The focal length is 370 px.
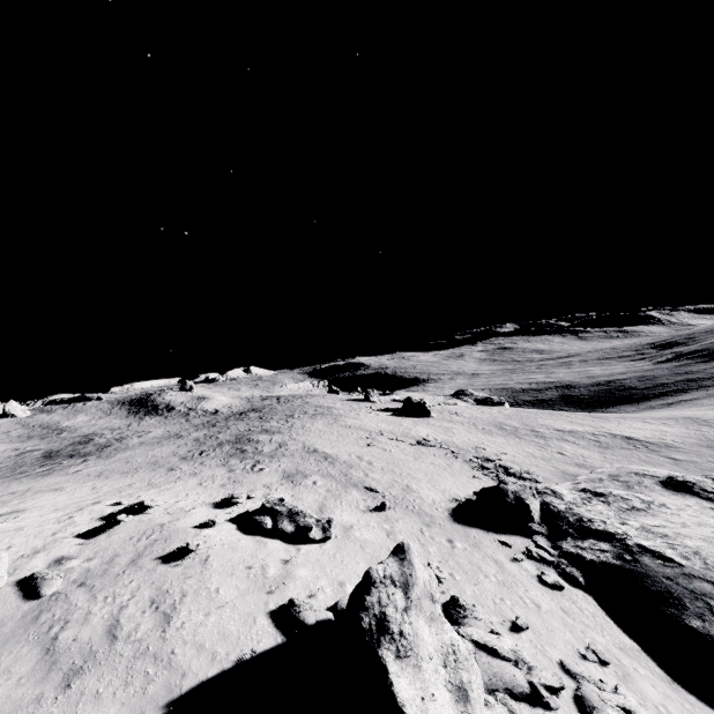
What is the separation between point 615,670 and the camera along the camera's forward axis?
11.0 metres

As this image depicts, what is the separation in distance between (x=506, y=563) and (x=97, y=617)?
48.5 ft

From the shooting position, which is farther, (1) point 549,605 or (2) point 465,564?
(2) point 465,564

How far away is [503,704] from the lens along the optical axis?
8.86m

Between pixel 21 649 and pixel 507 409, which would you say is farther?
pixel 507 409

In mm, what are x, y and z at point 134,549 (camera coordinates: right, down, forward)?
(-7182, 6244, 11941)

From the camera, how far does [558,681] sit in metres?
9.73

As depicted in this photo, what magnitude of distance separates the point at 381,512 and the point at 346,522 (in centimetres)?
262

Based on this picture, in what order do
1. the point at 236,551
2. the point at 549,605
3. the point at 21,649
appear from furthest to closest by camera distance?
the point at 549,605, the point at 236,551, the point at 21,649

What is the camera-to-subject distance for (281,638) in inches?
366

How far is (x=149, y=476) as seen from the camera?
23.4 m

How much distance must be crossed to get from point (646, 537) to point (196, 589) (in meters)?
19.8

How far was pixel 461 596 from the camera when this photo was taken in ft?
42.3

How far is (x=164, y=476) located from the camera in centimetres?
2316

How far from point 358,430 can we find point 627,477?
23451 mm

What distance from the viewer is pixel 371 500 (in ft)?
65.5

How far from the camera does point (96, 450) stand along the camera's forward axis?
39.4m

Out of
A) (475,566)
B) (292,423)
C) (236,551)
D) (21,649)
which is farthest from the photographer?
(292,423)

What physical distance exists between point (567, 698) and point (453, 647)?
337 cm

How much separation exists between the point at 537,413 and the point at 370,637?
63.1m

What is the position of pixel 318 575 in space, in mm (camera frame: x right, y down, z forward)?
(-1246, 7055, 11910)

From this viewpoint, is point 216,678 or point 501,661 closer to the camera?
point 216,678

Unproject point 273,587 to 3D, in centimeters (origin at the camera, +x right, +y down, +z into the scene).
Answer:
(-248, 683, 1095)
